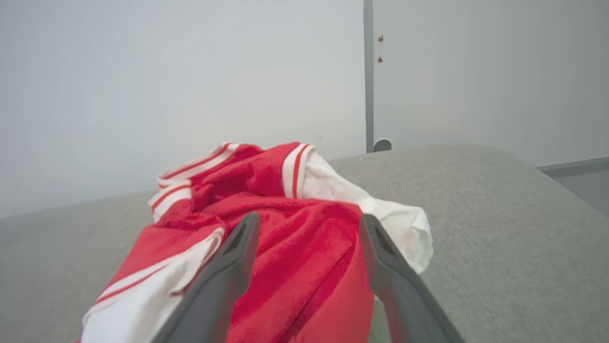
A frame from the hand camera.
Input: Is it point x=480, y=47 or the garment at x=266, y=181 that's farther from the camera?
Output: point x=480, y=47
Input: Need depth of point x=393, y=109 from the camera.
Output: around 23.3 inches
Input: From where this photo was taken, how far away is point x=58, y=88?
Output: around 18.3 inches
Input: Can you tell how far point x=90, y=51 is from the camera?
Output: around 17.3 inches
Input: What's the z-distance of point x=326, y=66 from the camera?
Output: around 19.2 inches
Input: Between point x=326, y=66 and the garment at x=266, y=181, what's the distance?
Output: around 13.9 inches
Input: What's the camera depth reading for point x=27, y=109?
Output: around 18.8 inches
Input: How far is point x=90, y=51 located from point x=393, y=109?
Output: around 23.7 inches
